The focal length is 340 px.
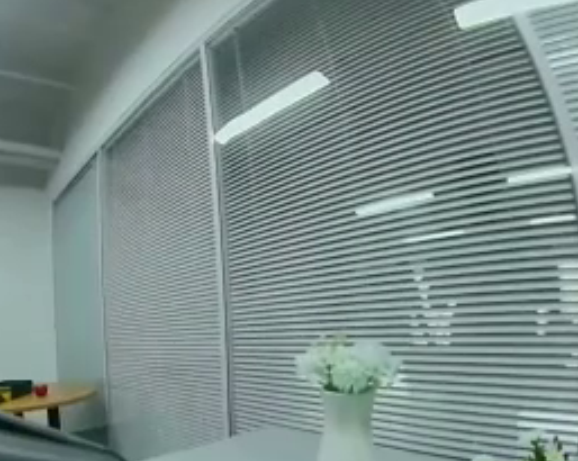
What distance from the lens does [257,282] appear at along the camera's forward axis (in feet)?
3.996

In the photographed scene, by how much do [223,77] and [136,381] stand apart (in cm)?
158.5

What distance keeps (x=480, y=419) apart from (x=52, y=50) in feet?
12.029

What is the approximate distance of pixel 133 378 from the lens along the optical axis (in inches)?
63.00

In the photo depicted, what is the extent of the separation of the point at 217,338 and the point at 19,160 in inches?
110.26

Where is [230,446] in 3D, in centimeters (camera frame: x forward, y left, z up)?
(80.7, 13.6, -59.1)

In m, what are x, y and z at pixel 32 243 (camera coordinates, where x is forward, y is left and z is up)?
(2.676, 2.383, 0.016)

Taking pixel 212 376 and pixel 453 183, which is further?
pixel 212 376

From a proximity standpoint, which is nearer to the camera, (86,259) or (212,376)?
(212,376)

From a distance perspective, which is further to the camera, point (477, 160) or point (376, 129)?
point (376, 129)

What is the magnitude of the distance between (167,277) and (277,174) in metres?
0.726

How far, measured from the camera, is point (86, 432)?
189.3cm

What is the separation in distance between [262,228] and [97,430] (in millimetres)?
1867

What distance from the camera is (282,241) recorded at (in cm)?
118.7

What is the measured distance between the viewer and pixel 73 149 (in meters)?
2.600

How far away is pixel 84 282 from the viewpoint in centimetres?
218.2

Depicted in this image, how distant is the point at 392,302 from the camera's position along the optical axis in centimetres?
93.7

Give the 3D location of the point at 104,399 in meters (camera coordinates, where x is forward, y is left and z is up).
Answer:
(1.778, 1.170, -1.061)

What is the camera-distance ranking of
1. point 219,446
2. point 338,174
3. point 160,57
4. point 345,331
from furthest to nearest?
1. point 160,57
2. point 338,174
3. point 345,331
4. point 219,446

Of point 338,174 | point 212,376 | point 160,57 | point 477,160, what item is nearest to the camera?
point 477,160

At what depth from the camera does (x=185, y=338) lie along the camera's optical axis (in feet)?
4.576

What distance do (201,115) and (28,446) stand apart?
1.660 meters

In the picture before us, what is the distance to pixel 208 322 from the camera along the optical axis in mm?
1325
